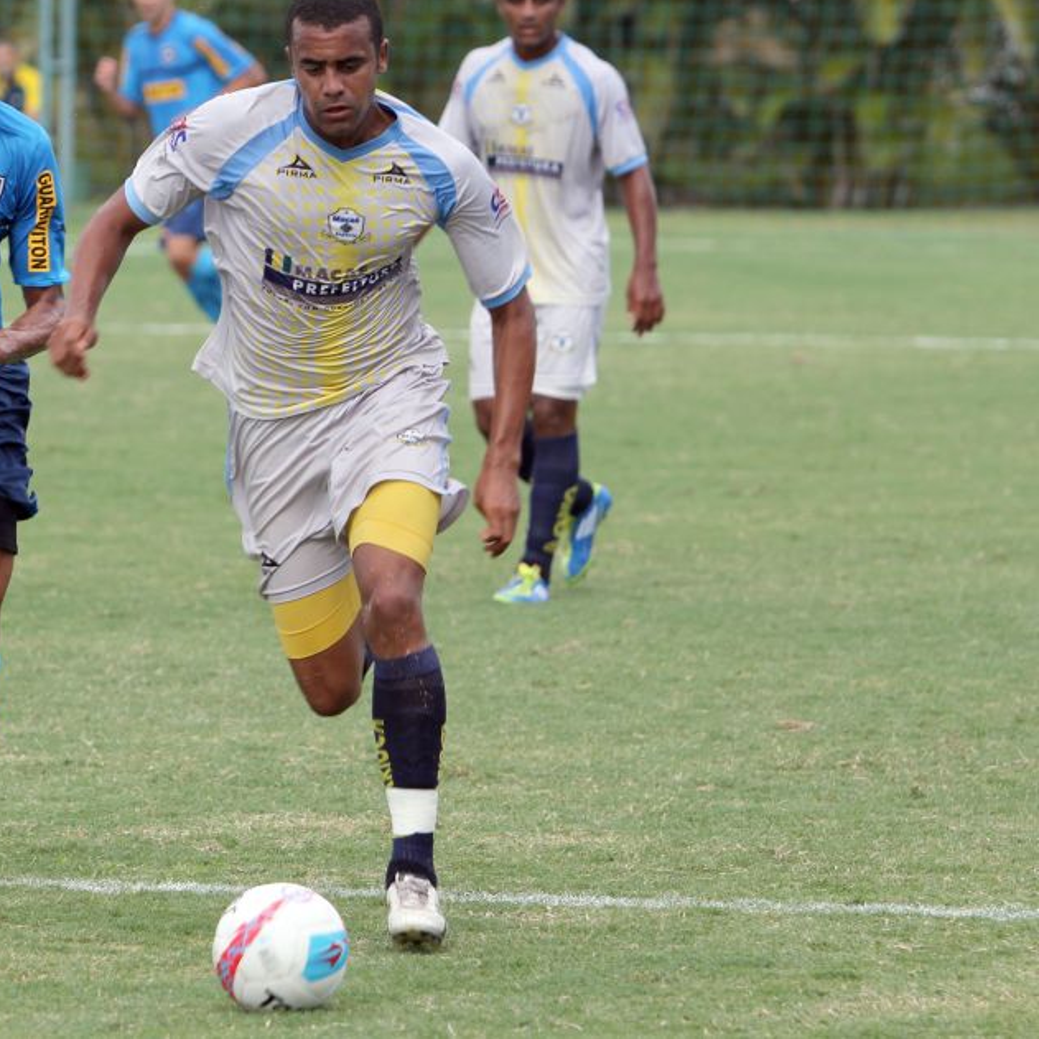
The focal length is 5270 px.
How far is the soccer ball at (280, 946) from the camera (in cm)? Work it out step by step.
Endpoints: (211, 946), (349, 946)
True size ≈ 25.5 cm
Size in the image = 349 - 211 = 138 px
Distance = focal length × true size / size in the image = 5270 × 25.5 / 138 = 973.8 cm
